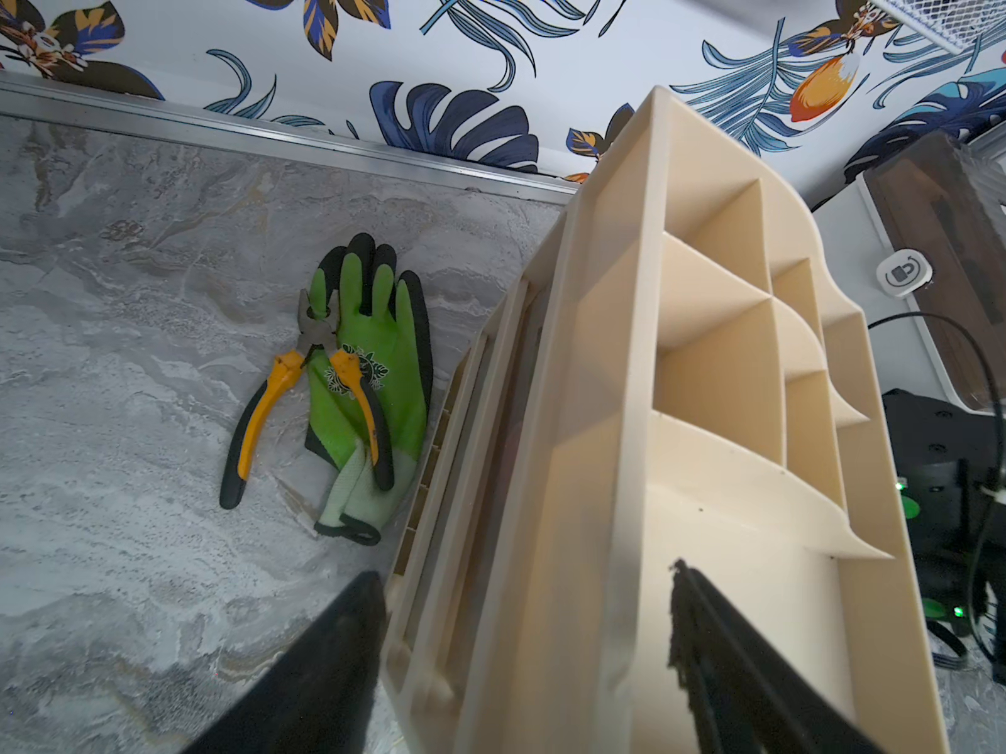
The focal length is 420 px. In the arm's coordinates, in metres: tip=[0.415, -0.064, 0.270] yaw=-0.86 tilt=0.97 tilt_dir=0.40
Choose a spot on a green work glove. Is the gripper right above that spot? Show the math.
Green work glove: at (368, 366)
Going straight down, the gripper lands at: (531, 595)
Offset right in the image ≈ -0.036 m
Offset up in the image ≈ 0.146 m
Image right, in the arm's axes = (cos(yaw), sin(yaw)) = (cos(-0.86), sin(-0.86)) = (0.652, -0.758)
Image up, in the arm's axes = (-sin(yaw), cos(yaw)) = (0.758, 0.652)
Move = offset right * image right + offset up * image up = -0.036 * (0.652, -0.758) + 0.146 * (0.758, 0.652) = (0.087, 0.122) m
Goal = tip + move = (0.415, -0.064) + (0.087, 0.122) = (0.502, 0.058) m
Length of the move = sqrt(0.087^2 + 0.122^2) = 0.150 m
Lined up (within 0.02 m)? 0.150 >= 0.02, so no
